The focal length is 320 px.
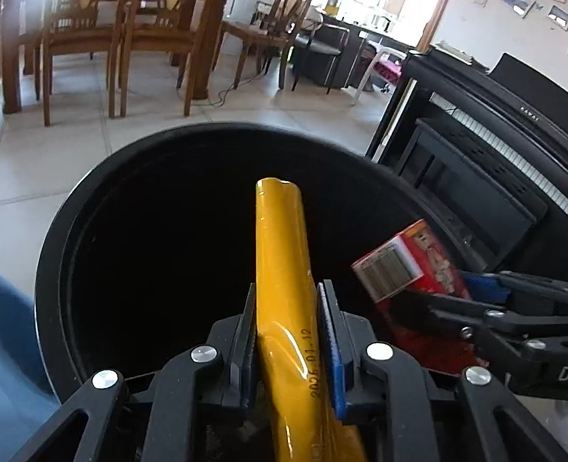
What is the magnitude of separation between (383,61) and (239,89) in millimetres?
1427

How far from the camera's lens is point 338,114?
255.3 cm

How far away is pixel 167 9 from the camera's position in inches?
52.94

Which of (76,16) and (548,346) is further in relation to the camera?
(76,16)

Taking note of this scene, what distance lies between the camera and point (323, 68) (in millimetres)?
2793

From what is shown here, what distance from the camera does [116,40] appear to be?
132.8 centimetres

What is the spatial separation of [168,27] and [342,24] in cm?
179.7

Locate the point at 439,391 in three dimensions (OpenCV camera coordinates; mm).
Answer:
(40, 42, 69)

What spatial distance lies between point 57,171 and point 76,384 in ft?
4.626

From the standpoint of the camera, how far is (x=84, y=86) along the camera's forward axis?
172.1 centimetres

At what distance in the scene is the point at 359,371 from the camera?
0.080m

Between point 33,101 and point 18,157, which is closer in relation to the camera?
point 18,157

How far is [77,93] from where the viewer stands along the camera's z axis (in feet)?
5.344

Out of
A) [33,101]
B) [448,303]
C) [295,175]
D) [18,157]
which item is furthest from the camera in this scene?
[33,101]

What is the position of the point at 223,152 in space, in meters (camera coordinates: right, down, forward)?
(-0.046, -0.058, 0.236)

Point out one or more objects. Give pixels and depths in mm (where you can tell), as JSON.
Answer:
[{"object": "open black trash bin", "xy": [97, 188], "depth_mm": 144}, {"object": "black digital piano", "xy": [497, 145]}, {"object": "red carton", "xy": [407, 261], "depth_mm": 160}, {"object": "yellow packet", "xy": [283, 261], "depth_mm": 113}]

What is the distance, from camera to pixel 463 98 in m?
1.274

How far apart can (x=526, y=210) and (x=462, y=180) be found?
14.72 inches
